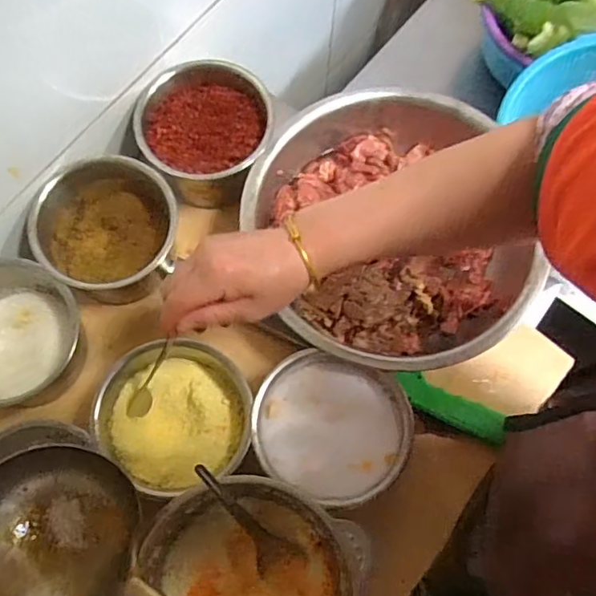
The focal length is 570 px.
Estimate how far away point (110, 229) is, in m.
0.523
